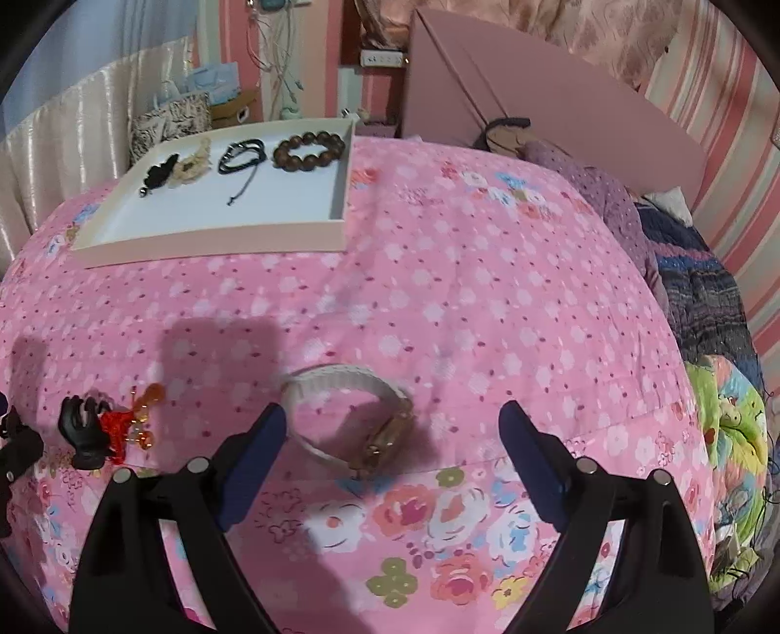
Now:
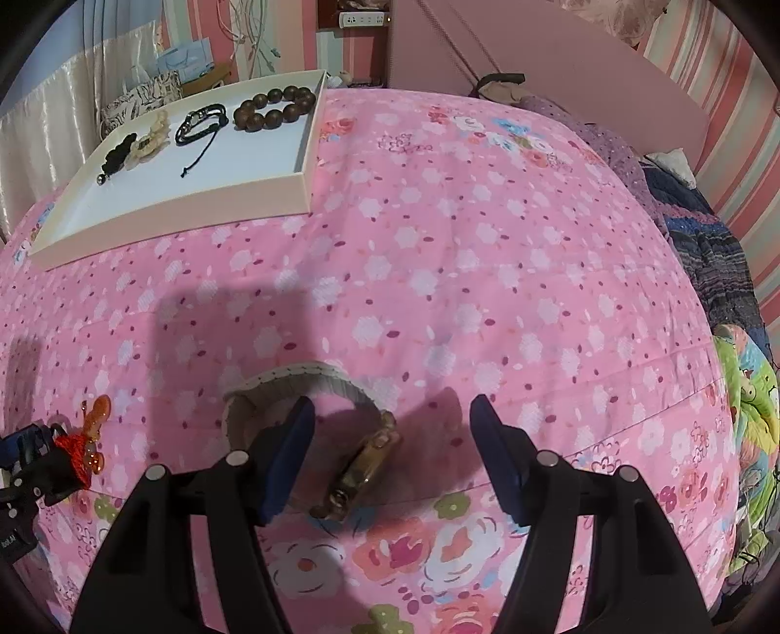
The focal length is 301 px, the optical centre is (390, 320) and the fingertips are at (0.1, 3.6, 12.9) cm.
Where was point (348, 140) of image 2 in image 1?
[374, 190]
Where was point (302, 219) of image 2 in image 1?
[338, 256]
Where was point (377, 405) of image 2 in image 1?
[399, 395]
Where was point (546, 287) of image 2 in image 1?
[527, 319]
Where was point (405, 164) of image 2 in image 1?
[421, 215]
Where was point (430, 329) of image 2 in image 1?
[436, 347]
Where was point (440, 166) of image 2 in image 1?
[449, 218]
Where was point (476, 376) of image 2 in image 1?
[470, 382]
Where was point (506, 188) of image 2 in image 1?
[501, 238]
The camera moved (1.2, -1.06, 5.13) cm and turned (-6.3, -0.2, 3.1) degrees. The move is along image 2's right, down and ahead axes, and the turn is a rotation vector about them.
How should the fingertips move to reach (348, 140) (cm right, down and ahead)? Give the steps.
Same point in image 1: (374, 190)
Lens distortion: too large to triangulate
Depth: about 21.9 cm
Right of the camera: about -3.6 cm
Down from the camera: about -15.1 cm
Offset = (right, down, depth) - fingertips = (-3.6, -15.1, 21.9) - (0.1, 3.6, 12.9) = (-3.7, -18.7, 9.0) cm
Between the fingers? no
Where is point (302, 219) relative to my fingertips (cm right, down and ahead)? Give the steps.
Same point in image 1: (338, 256)
Lens distortion: too large to triangulate
Depth: about 18.2 cm
Right of the camera: about -5.8 cm
Down from the camera: about -6.6 cm
Offset = (right, down, depth) - fingertips = (-5.8, -6.6, 18.2) - (0.1, 3.6, 12.9) = (-5.9, -10.2, 5.3) cm
Between the fingers? no
